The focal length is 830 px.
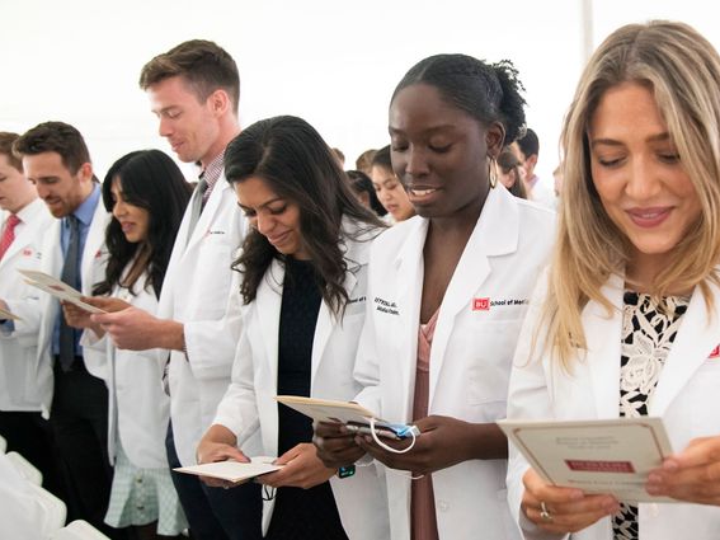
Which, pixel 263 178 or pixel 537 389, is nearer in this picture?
pixel 537 389

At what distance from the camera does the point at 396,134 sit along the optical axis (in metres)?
1.68

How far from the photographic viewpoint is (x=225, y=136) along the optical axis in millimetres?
2876

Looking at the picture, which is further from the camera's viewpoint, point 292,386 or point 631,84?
point 292,386

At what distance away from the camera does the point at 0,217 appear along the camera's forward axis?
14.7 feet

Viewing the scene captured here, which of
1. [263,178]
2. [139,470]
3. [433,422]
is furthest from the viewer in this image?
[139,470]

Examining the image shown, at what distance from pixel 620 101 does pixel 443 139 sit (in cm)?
48

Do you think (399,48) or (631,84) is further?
(399,48)

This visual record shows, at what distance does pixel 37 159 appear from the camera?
3.54 m

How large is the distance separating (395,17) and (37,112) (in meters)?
3.12

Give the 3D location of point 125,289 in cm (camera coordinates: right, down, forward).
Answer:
(-86, 7, 305)

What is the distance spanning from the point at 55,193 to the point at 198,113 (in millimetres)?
1082

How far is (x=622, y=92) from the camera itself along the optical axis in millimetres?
1196

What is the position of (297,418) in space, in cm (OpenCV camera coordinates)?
(-15, 37, 205)

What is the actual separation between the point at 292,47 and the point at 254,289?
467 cm

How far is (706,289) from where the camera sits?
3.92ft

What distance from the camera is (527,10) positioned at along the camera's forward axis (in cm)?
530

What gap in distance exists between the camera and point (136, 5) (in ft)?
21.5

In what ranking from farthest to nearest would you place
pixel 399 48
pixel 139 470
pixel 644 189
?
pixel 399 48, pixel 139 470, pixel 644 189

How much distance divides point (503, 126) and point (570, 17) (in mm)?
3691

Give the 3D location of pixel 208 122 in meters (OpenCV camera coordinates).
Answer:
(-0.51, -0.50, 2.81)

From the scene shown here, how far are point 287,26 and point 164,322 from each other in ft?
14.6

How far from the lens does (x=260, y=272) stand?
7.02ft
